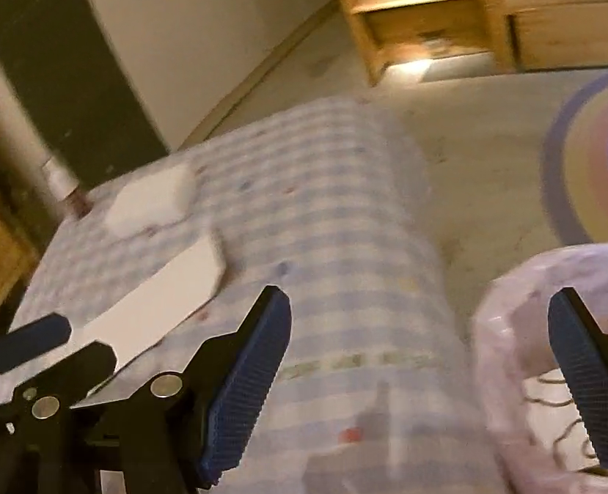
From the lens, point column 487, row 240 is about 32.1 in away.
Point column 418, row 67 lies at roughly 56.1 in from the camera.
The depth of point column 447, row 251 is 33.0 in.
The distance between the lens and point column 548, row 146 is 35.8 in.
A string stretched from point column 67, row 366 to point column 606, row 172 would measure 38.0 in.
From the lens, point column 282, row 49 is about 78.5 in away.
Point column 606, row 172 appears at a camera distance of 30.6 in.
